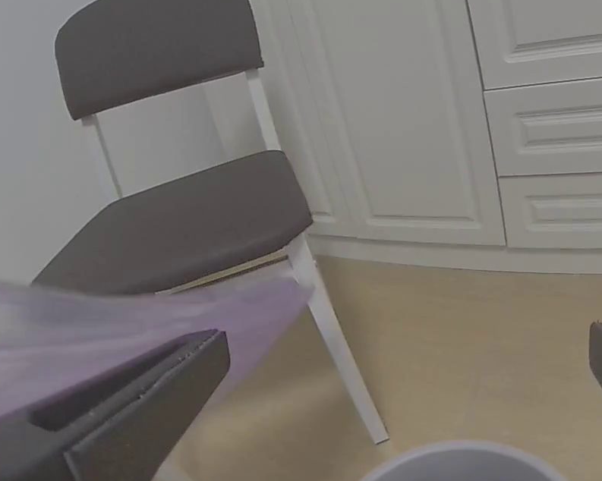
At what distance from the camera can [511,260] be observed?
0.829m

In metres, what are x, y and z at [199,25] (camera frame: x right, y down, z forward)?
(-0.202, -0.374, 0.651)

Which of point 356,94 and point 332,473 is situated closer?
point 332,473

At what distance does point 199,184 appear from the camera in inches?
26.16

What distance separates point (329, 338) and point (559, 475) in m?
0.313

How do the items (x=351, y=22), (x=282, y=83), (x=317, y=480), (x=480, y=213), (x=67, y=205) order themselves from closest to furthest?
1. (x=317, y=480)
2. (x=351, y=22)
3. (x=480, y=213)
4. (x=282, y=83)
5. (x=67, y=205)

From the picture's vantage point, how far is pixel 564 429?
20.08 inches

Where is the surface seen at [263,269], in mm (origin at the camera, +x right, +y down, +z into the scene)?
(-44, 35, 483)

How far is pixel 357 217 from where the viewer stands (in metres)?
1.021

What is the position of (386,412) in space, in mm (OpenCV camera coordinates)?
(138, 310, 690)

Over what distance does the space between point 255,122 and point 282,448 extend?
0.768m

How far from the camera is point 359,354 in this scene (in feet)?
2.744

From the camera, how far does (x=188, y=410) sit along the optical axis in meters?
0.088

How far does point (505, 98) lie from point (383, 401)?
1.976 feet

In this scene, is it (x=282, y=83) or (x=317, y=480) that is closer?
(x=317, y=480)

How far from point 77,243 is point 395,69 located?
644 mm

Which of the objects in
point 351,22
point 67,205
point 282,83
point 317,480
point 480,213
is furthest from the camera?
point 67,205

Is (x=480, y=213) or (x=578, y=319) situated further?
(x=480, y=213)

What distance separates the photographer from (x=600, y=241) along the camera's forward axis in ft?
2.166

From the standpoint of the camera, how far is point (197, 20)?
2.124ft

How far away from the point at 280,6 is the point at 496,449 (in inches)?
35.06

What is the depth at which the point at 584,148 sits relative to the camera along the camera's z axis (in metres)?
0.571

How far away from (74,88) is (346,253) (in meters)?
0.790
